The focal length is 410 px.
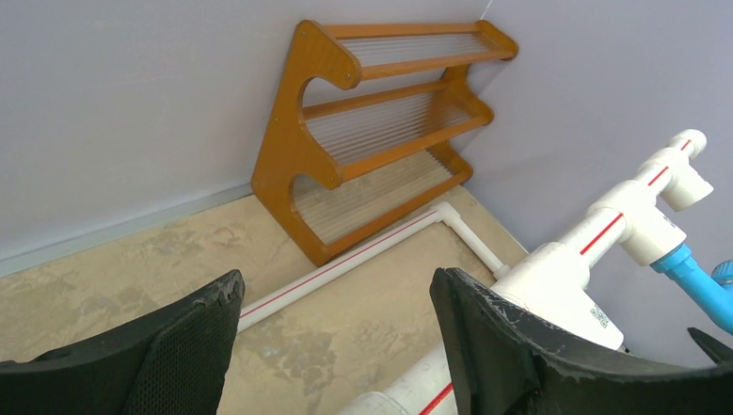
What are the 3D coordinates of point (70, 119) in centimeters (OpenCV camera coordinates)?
(-29.1, -8.6, 39.5)

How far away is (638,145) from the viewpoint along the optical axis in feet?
2.311

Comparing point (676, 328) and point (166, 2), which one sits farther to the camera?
point (676, 328)

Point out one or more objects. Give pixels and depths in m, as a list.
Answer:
- white PVC tee fitting (565, 277): 0.207 m
- white pipe (358, 257): 0.644 m

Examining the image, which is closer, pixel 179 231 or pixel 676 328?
pixel 179 231

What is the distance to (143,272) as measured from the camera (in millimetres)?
526

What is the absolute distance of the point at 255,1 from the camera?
1.414ft

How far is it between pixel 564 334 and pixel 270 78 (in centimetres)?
51.2

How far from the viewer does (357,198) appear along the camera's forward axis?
0.764 meters

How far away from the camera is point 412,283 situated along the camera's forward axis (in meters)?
0.682

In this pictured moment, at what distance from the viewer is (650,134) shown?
688mm

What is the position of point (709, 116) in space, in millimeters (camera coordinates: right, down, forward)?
(539, -143, 628)

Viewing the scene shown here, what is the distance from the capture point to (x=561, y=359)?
7.0 centimetres

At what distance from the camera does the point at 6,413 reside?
2.00 inches

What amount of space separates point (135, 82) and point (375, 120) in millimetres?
449

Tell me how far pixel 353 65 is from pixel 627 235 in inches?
12.58

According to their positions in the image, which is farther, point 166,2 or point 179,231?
point 179,231

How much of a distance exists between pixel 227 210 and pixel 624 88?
0.702 m
